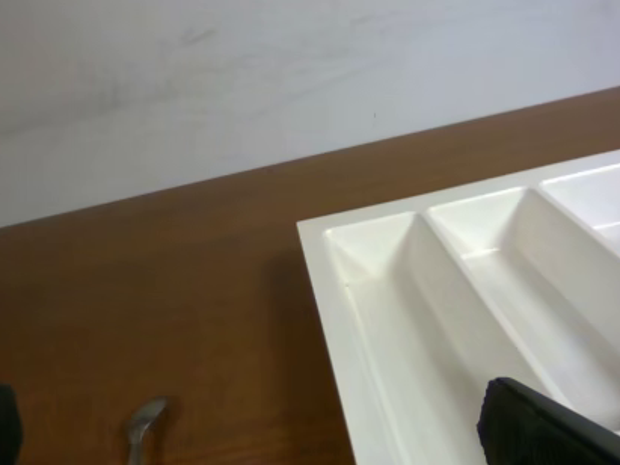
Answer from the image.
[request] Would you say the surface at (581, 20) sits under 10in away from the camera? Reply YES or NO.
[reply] NO
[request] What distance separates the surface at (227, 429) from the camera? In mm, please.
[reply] ~292mm
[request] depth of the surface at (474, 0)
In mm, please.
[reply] ~561mm
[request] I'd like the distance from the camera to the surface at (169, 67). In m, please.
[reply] ~0.543m
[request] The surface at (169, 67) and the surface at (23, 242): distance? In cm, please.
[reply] ~27.6cm
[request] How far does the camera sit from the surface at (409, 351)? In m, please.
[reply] ~0.327m
